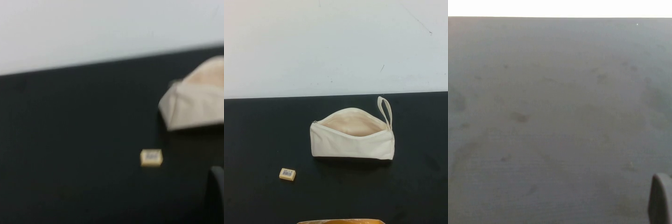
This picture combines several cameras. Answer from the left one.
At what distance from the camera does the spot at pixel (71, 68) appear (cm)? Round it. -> 59 centimeters
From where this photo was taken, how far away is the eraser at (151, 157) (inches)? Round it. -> 18 inches
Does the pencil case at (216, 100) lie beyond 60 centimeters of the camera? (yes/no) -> no
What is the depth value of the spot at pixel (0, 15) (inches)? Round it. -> 20 inches
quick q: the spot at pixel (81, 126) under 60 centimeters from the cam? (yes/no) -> yes
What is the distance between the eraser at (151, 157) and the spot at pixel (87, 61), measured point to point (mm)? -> 279 millimeters
